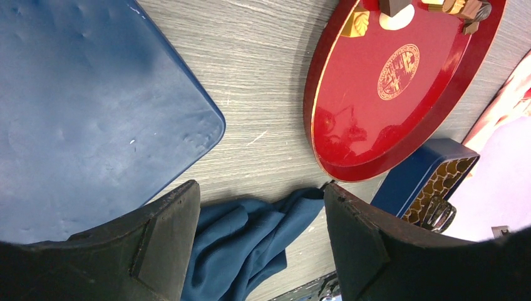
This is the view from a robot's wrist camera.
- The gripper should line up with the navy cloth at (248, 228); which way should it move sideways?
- left
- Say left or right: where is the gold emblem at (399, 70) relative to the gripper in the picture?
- right
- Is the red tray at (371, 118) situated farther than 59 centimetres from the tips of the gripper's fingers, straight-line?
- no
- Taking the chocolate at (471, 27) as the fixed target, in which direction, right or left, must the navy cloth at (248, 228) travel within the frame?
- right
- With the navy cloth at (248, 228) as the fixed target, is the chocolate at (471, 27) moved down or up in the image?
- down
